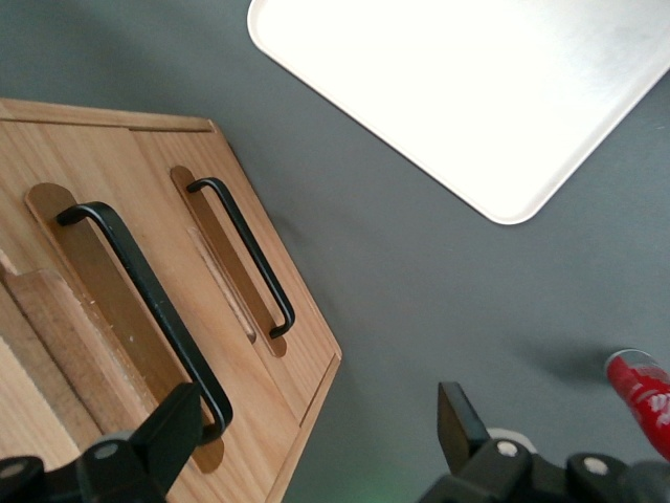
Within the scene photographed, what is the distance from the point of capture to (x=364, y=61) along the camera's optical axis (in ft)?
1.424

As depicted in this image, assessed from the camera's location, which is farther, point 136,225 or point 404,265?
point 404,265

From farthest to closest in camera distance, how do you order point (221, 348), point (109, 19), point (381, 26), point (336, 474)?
point (336, 474) > point (109, 19) > point (381, 26) > point (221, 348)

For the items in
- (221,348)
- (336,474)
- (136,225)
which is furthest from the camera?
(336,474)

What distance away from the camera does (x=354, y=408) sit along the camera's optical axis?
56.7cm

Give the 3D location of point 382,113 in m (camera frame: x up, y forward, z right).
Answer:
(0.153, 0.445, 0.047)

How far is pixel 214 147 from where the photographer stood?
18.10 inches

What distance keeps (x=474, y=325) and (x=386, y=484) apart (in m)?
0.290

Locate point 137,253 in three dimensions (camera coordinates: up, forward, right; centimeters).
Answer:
(-0.1, 24.1, -12.2)

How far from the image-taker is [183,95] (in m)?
0.491

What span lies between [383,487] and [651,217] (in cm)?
49.9

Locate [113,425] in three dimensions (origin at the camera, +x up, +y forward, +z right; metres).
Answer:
(-0.097, 0.223, -0.127)

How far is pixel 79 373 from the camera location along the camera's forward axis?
0.730ft

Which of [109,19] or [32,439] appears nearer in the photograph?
[32,439]

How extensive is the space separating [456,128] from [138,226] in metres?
0.327

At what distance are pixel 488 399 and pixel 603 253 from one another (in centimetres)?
22.7

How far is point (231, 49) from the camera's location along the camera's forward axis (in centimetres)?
46.2

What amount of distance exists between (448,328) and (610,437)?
24.0cm

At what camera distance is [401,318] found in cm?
51.1

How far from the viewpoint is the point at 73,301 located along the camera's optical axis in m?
0.232

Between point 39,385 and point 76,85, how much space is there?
1.537ft

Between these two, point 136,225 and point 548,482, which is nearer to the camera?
point 548,482

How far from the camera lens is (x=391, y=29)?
0.420m
